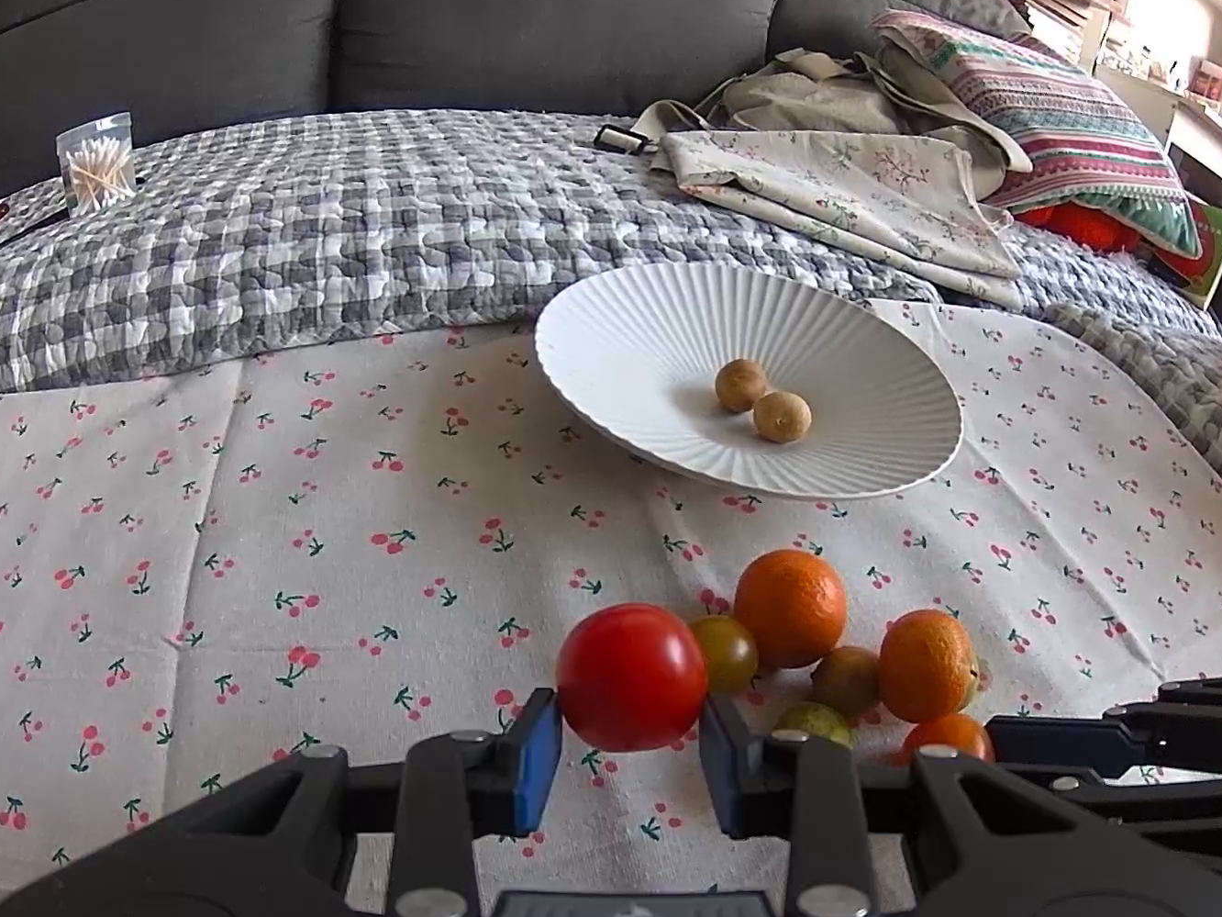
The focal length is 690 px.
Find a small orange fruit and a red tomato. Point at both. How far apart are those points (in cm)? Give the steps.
Small orange fruit: pixel (790, 596), depth ~ 22.5 cm
Red tomato: pixel (632, 666), depth ~ 13.7 cm
Difference in the image plane ~ 5.4 cm
Depth difference = 22.5 - 13.7 = 8.8 cm
Total distance = sqrt(difference in the image plane**2 + depth difference**2) = sqrt(5.4**2 + 8.8**2) = 10.3 cm
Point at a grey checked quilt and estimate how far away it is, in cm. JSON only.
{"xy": [327, 228], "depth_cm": 35.7}
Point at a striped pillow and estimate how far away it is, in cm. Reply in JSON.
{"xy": [1091, 153], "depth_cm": 53.4}
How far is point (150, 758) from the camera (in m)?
0.179
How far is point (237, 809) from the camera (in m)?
0.074
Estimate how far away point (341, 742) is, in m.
0.200
